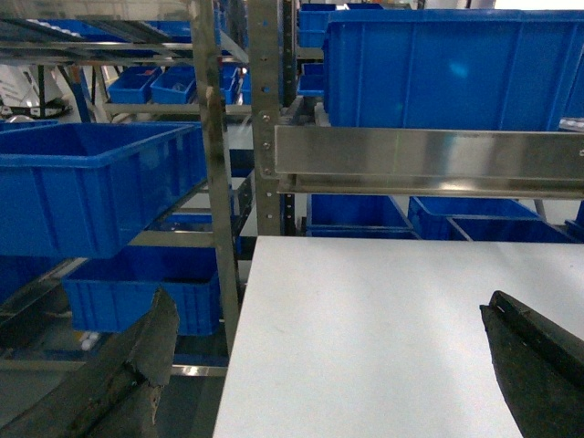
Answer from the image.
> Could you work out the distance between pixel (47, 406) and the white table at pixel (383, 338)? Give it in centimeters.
Roughly 40.5 cm
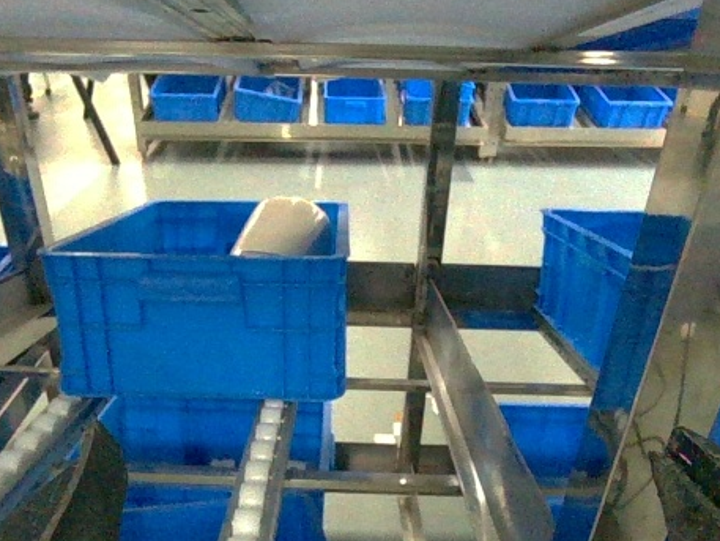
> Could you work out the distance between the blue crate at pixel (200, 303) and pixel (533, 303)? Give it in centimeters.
Roughly 61.1 cm
